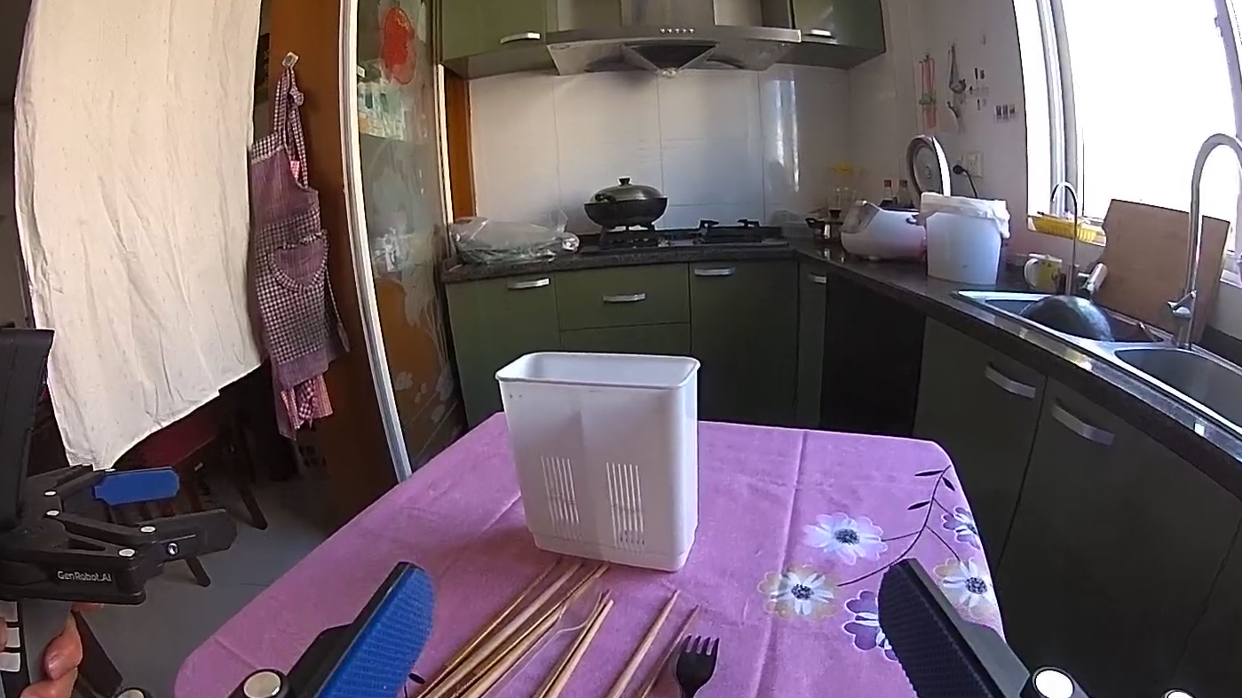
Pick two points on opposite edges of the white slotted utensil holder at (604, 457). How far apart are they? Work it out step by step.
Physical span ≈ 16.5 cm
Edge pixels: (596, 560), (598, 354)
Span in the image = √((598 − 596)² + (560 − 354)²) = 206 px
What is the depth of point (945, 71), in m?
1.438
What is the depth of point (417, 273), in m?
1.656
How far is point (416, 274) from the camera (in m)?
1.654
